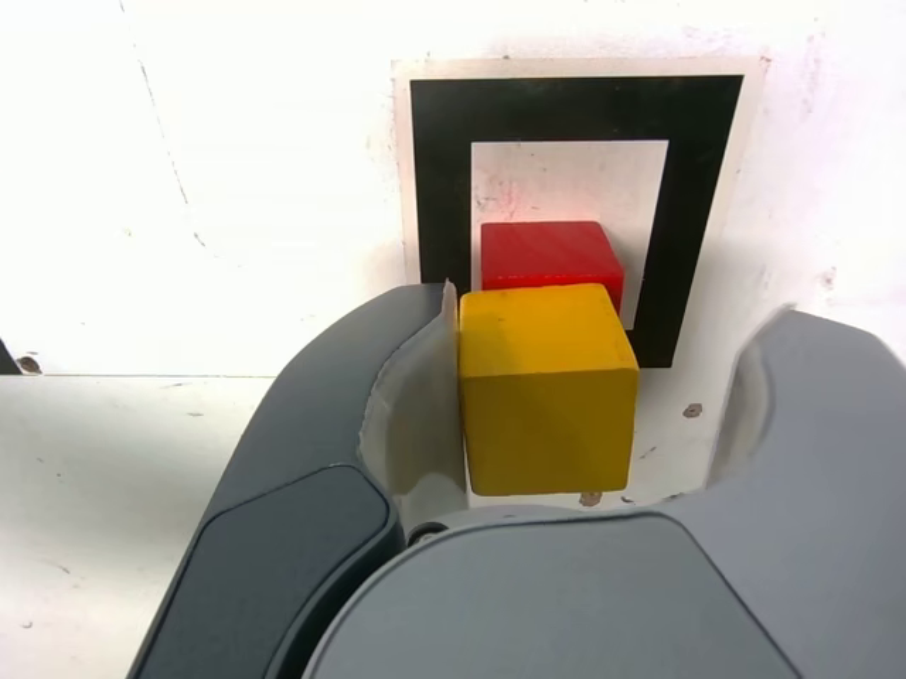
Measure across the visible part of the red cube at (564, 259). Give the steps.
Real size ≈ 4.4 cm
Endpoints: (480, 245), (623, 270)
Size in the image = √((623 - 480)² + (270 - 245)²) = 145 px
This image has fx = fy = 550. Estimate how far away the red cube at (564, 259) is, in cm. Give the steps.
Depth = focal length · real size / size in the image = 550 · 4.4 / 145 = 16.7 cm
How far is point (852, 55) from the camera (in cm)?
15.5
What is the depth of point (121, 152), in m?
0.176
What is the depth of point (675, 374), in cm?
21.9
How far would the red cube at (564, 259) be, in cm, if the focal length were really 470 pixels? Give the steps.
Depth = focal length · real size / size in the image = 470 · 4.4 / 145 = 14.3 cm
